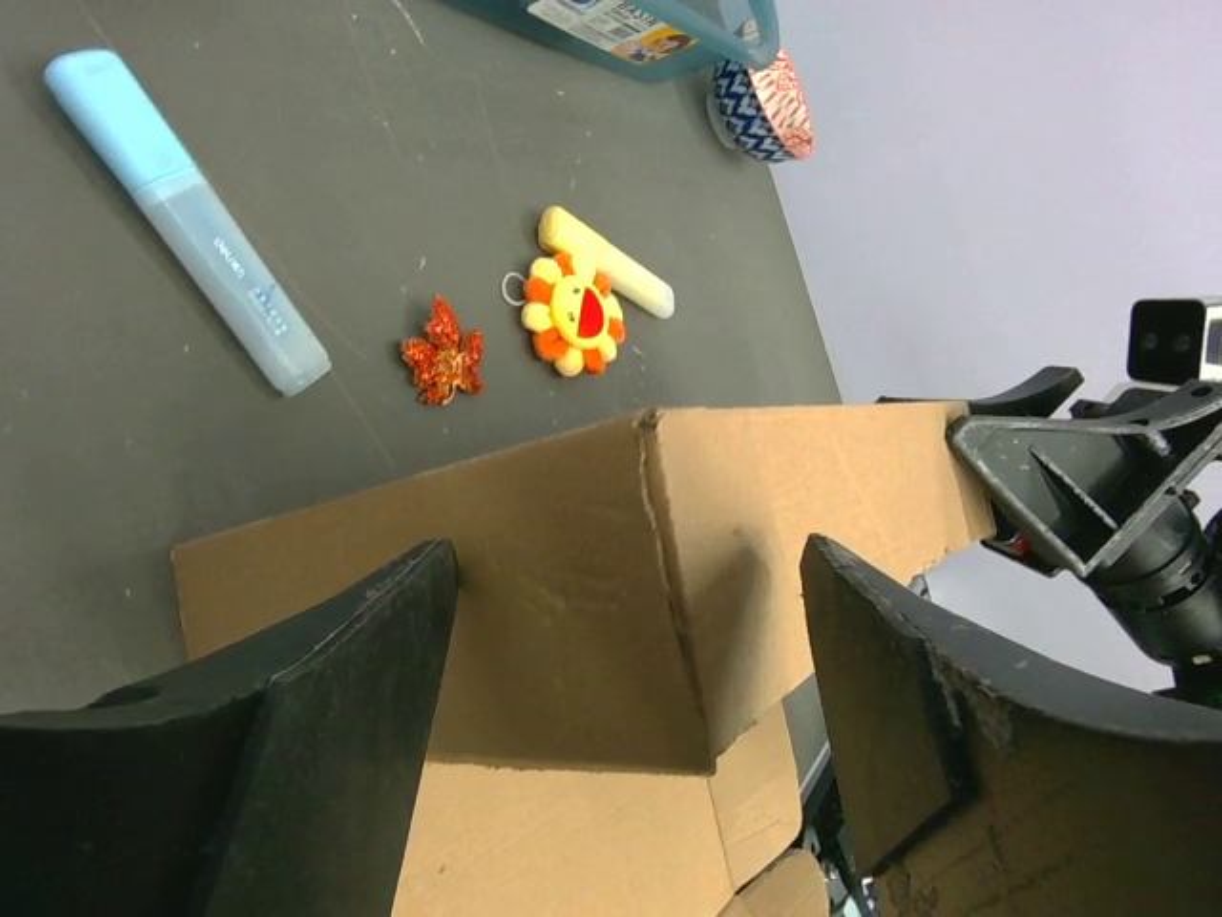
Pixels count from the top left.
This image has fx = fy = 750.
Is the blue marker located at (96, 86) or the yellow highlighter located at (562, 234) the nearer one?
blue marker

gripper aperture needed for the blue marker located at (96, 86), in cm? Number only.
2.1

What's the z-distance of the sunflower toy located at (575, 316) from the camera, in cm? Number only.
38.6

